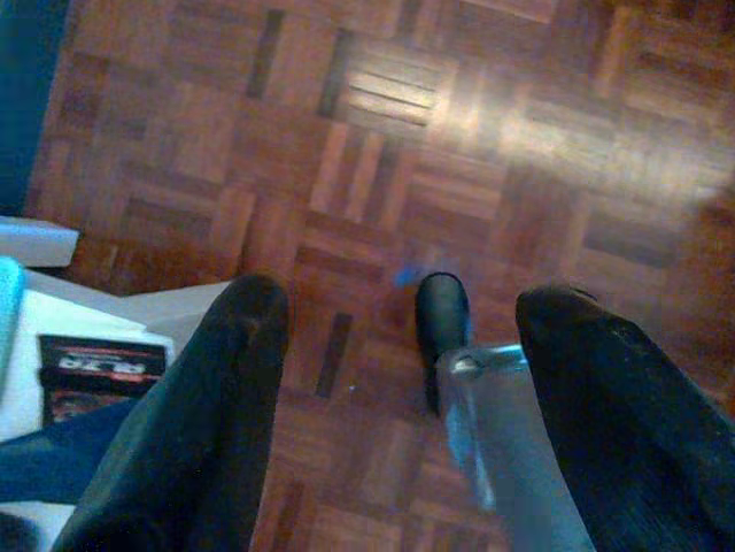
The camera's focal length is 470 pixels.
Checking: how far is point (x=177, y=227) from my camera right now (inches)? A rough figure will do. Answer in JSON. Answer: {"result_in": 27}
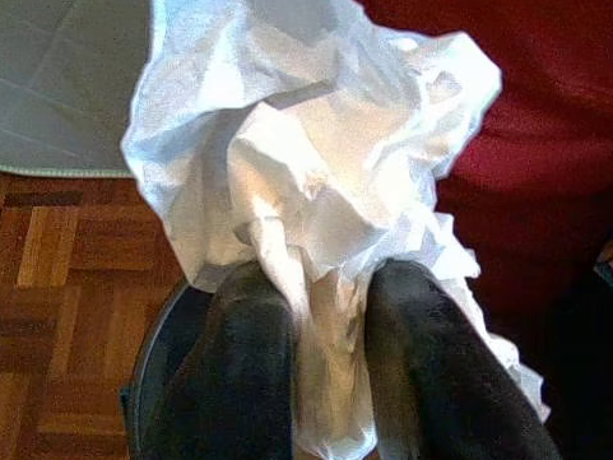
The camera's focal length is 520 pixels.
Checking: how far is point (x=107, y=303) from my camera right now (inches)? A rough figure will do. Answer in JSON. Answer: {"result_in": 28}
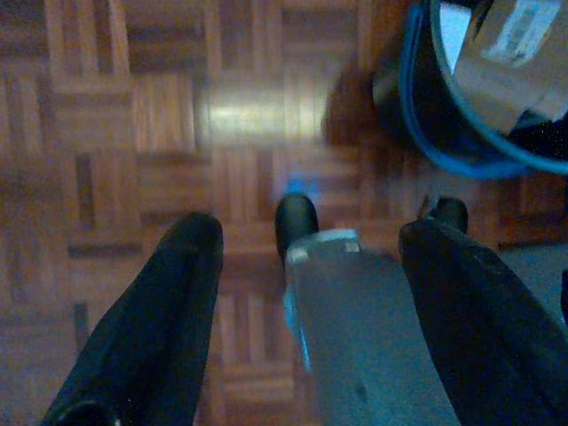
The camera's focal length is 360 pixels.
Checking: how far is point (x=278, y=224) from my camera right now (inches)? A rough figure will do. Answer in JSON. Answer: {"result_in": 24}
